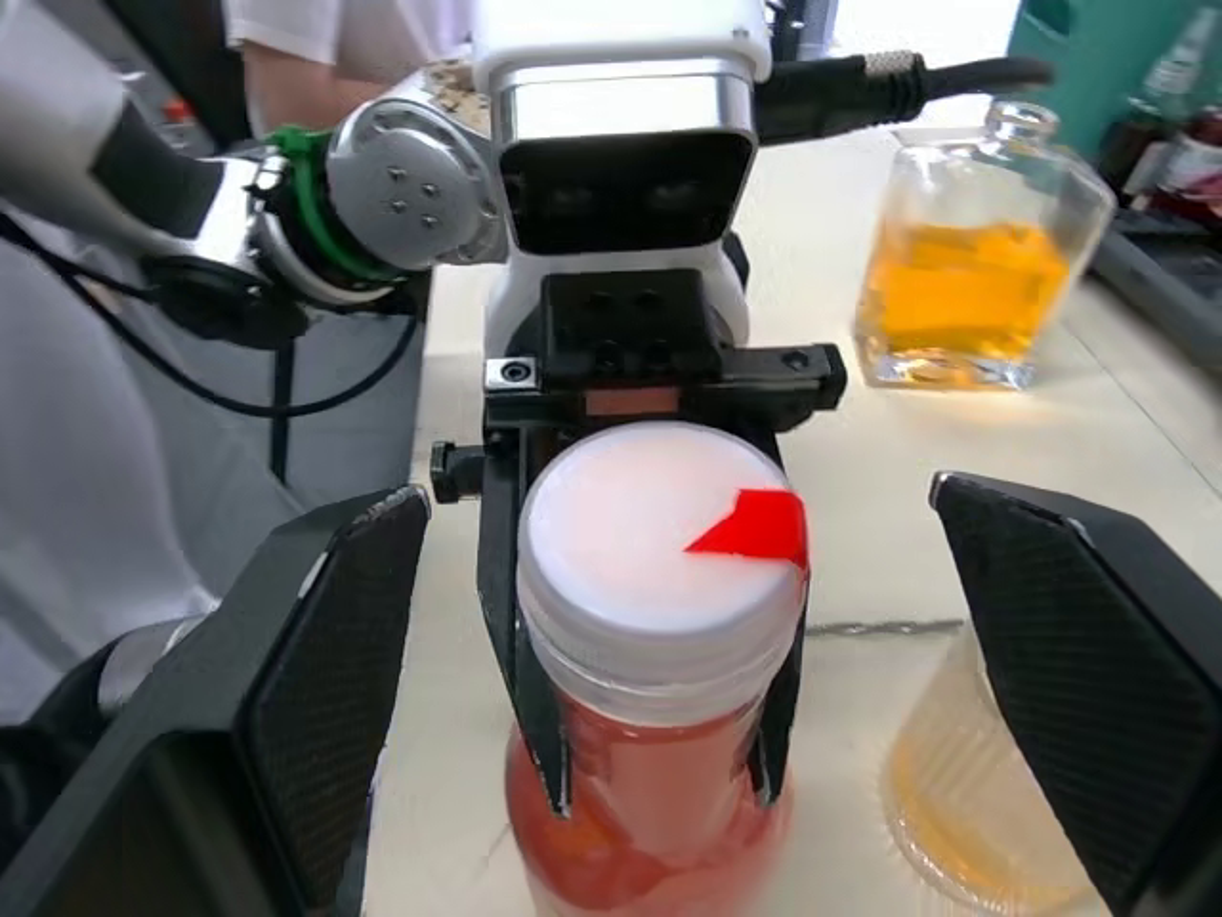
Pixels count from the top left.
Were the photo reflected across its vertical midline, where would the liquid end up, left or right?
left
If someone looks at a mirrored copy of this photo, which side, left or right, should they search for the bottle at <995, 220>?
left
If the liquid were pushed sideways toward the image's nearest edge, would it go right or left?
right
